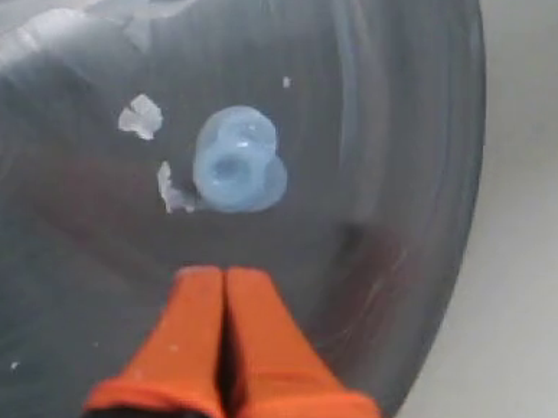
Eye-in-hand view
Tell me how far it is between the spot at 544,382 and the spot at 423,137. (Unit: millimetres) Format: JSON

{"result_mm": 80}

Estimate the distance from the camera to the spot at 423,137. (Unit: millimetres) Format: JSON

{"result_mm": 181}

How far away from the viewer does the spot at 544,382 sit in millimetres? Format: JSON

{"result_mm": 210}

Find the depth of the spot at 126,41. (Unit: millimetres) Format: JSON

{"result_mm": 156}

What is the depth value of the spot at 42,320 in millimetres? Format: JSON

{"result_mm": 162}

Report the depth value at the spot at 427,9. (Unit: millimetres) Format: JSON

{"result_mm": 172}

